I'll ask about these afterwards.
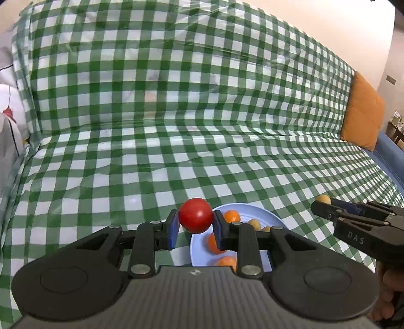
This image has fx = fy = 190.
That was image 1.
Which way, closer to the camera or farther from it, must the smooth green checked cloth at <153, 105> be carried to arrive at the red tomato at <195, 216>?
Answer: Closer
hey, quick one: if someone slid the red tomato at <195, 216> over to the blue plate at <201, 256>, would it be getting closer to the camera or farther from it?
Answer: Farther
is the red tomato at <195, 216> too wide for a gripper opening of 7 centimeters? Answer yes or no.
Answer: No
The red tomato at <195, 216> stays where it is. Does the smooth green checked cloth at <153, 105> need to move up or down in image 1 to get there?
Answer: Down
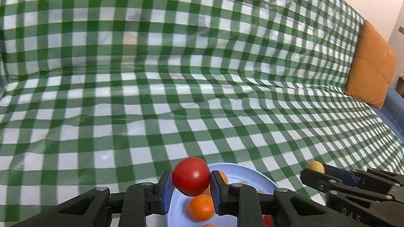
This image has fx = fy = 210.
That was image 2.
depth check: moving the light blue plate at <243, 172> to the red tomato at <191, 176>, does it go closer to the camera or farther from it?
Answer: Closer
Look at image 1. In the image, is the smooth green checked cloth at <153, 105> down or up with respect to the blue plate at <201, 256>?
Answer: Up
